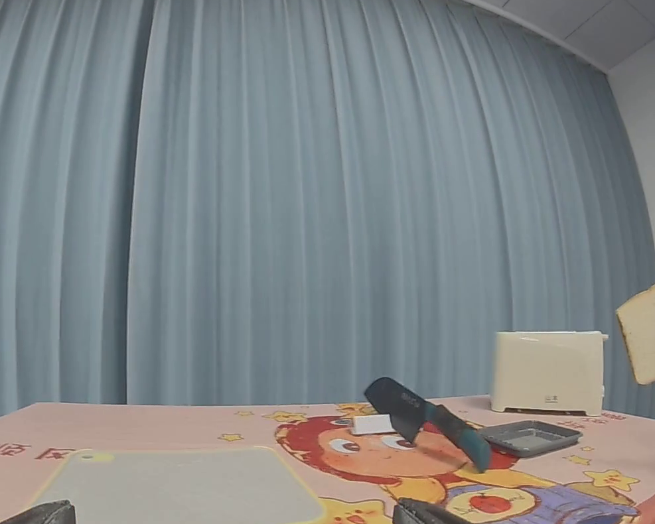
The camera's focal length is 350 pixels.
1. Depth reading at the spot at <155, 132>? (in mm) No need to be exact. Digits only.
1198
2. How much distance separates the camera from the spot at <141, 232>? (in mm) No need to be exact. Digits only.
1090
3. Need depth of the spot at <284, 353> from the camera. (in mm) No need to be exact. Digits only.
1188
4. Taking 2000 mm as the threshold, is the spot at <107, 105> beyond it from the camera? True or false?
False.
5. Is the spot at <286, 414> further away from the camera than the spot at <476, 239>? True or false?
False.
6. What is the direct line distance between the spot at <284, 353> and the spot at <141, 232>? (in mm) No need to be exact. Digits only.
670
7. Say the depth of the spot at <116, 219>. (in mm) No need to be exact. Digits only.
1082
